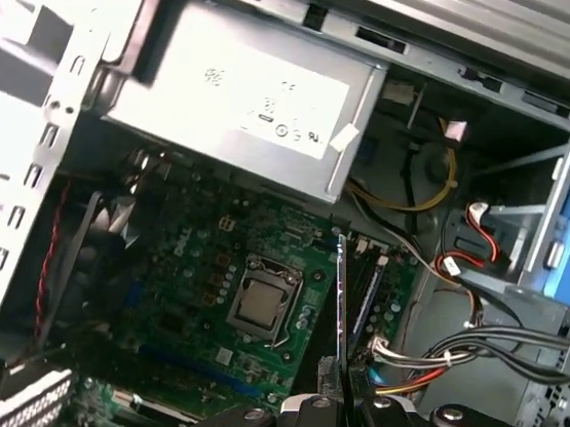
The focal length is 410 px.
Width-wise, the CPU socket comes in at 0.048 m.
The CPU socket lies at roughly 0.351 m from the camera.
